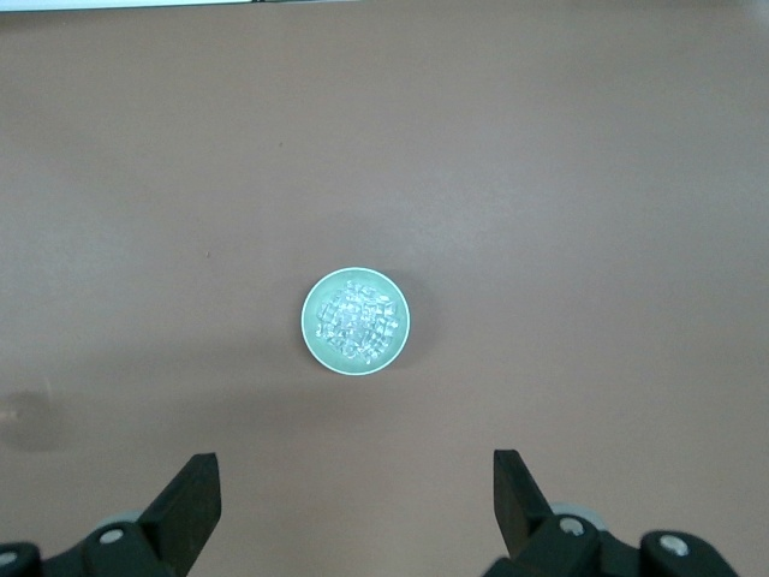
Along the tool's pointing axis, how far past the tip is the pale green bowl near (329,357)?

Close to 16.7 in.

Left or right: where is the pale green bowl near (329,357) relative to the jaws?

left

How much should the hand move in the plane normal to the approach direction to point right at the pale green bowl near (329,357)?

Go 2.3 in left and 3.0 in down.

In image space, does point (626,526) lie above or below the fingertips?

Point (626,526) appears below the fingertips in the picture.

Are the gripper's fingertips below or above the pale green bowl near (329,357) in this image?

In the image, the gripper's fingertips are below the pale green bowl near (329,357).

